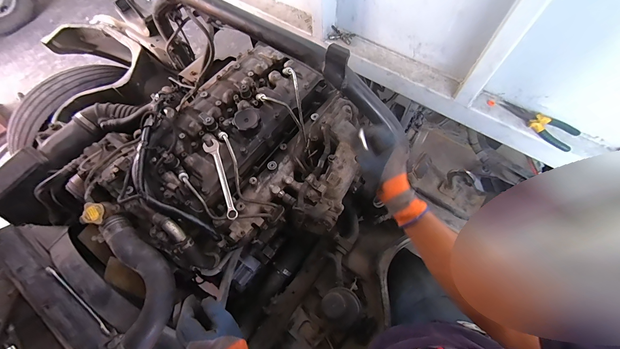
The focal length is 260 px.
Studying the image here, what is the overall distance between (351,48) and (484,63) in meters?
0.381

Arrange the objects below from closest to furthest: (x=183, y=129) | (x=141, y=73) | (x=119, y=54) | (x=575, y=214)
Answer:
(x=183, y=129), (x=575, y=214), (x=141, y=73), (x=119, y=54)

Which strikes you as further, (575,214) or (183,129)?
(575,214)

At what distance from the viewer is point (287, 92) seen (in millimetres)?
726

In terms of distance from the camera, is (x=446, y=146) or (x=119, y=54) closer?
(x=119, y=54)

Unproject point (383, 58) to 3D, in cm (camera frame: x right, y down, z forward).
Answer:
(23.3, -36.8, 82.9)

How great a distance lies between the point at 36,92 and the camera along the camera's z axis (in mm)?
1033

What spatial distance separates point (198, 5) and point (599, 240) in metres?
1.330

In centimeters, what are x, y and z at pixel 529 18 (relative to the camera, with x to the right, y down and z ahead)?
(44.8, -31.9, 53.3)

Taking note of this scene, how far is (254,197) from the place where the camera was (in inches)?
24.89

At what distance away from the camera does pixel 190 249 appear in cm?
56.1

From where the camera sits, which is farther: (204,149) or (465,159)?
(465,159)

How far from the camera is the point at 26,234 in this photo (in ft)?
2.133

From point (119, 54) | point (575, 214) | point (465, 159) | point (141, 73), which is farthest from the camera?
point (465, 159)

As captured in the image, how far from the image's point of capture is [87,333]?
524mm

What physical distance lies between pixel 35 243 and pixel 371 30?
3.563ft

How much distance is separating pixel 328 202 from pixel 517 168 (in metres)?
0.988

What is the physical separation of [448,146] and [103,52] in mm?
1828

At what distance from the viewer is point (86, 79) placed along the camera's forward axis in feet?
3.599

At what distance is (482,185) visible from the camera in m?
1.507

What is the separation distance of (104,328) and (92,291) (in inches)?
3.30

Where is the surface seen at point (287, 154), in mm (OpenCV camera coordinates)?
(-59, -52, 680)

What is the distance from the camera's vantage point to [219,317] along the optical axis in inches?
18.06
